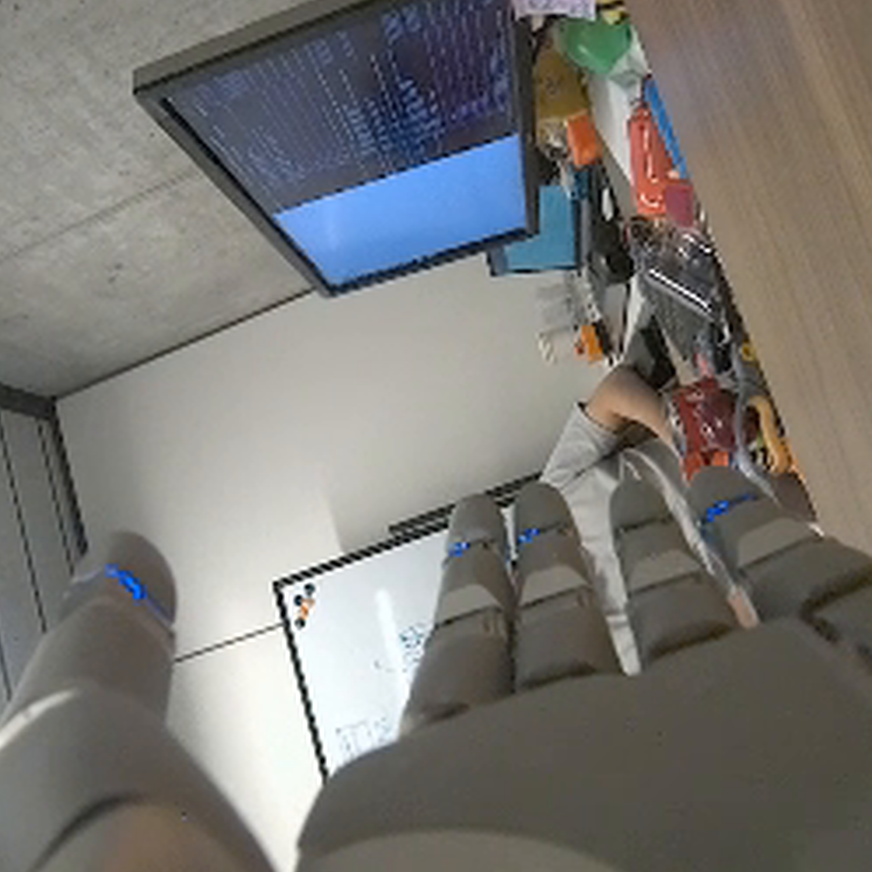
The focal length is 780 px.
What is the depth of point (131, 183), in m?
1.665
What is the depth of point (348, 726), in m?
2.038
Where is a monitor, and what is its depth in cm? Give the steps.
Position in the image: (344, 113)
Edge pixels: (216, 179), (527, 84)
Span in the image = √((527 − 216)² + (179 − 84)²) = 325 px
True span ≈ 36.7 cm
Distance = focal length × true span ÷ span in the image = 780 × 36.7 ÷ 325 = 88.1 cm
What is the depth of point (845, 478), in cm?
37.5
